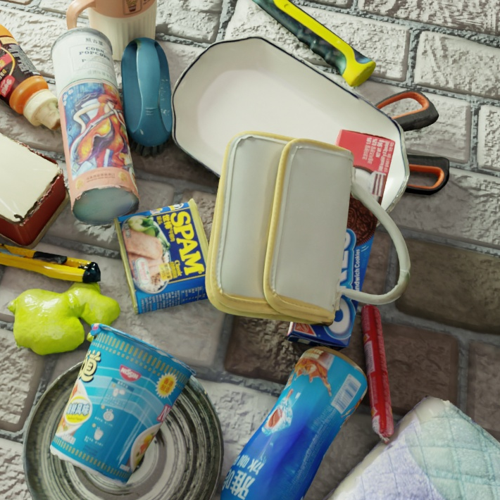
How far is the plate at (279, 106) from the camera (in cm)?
69.5
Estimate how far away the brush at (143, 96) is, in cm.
71.7
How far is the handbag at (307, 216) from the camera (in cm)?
57.4
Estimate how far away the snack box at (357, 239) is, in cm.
62.5
